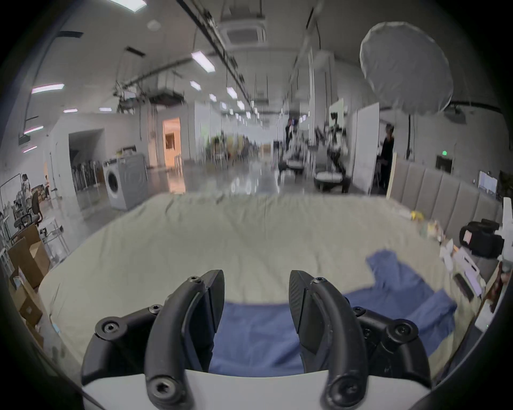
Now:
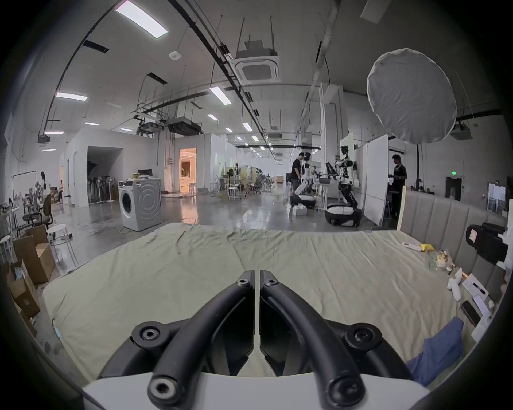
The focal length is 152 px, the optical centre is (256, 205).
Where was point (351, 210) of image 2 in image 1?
[340, 177]
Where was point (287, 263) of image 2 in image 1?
[279, 223]
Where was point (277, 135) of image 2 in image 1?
[264, 101]
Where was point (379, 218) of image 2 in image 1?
[367, 187]
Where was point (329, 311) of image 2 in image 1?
[325, 270]
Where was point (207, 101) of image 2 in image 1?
[189, 69]
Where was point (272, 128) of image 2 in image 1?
[258, 94]
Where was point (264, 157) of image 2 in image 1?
[250, 124]
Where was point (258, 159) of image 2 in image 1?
[244, 126]
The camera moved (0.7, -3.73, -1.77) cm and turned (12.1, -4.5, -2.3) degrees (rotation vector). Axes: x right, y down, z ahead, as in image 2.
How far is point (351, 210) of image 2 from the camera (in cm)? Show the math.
Same point in image 1: (340, 177)
Lens distortion: too large to triangulate
Depth ≈ 247.5 cm
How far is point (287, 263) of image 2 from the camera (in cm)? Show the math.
Same point in image 1: (279, 223)
Lens distortion: small
Corrected for the turn = (279, 223) rotated by (-12.1, 4.5, 2.3) degrees = (291, 259)
Parallax in x = 291 - 287 = 4 px, too small to triangulate
Depth ≈ 63.8 cm
